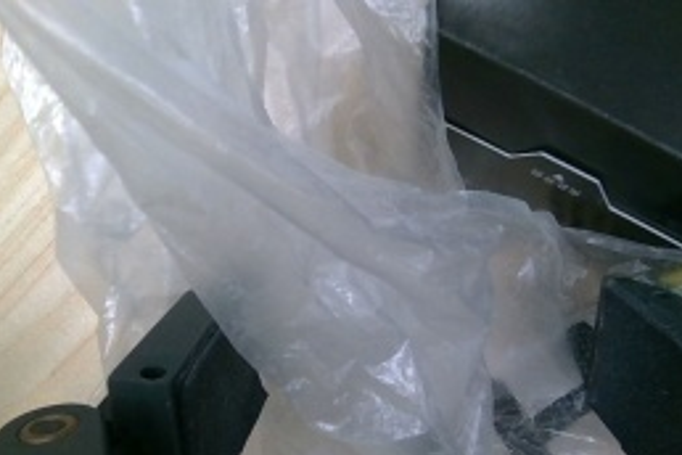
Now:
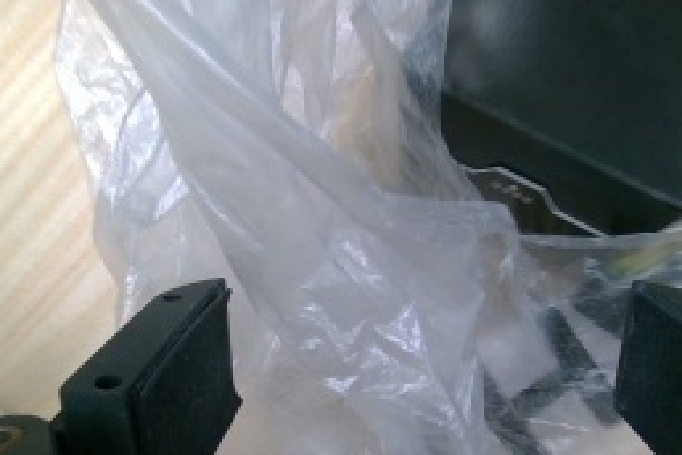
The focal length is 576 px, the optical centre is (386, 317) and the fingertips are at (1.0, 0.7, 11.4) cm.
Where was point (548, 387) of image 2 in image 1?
[570, 406]
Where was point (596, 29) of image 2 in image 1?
out of view
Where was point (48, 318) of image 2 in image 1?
[9, 317]
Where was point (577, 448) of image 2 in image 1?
out of view
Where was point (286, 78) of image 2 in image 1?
[265, 61]
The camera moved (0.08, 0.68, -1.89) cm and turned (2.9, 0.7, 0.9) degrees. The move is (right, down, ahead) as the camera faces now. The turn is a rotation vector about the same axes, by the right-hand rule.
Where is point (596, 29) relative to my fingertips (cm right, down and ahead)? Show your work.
Same point in image 1: out of view, so can't triangulate
Estimated depth ≈ 9.7 cm
Right of the camera = (x − centre x) × depth / focal length = (596 − 386) × 9.7 / 576 = 3.5 cm
Down from the camera = (y − centre y) × depth / focal length = (29 − 317) × 9.7 / 576 = -4.8 cm
Offset = (right, down, depth) − fingertips = (3.5, -4.8, 9.7) − (1.0, 0.7, 11.4) = (2.5, -5.5, -1.7) cm
Between the fingers? no
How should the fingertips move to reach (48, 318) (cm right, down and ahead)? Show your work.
Same point in image 1: (9, 317)
Lens distortion: small
Corrected for the turn = (9, 317) rotated by (-2.9, -0.7, -0.9) degrees = (-1, 352)
Disparity in x = -1 − 48 = -49 px
Pixels from centre = -1 − 386 = -387 px
Depth = (focal length × move right − pixels from centre × move ahead) / disparity = (576 × 0.08 − (-387) × (-1.89)) / (-49) = (46.08 − 731.43) / (-49) = -685.35 / (-49) = 14.0 cm
Right of the camera = (x − centre x) × depth / focal length = (48 − 386) × 14.0 / 576 = -8.2 cm
Down from the camera = (y − centre y) × depth / focal length = (318 − 317) × 14.0 / 576 = 0.0 cm
Offset = (right, down, depth) − fingertips = (-8.2, 0.0, 14.0) − (1.0, 0.7, 11.4) = (-9.2, -0.7, 2.6) cm
Between the fingers? no
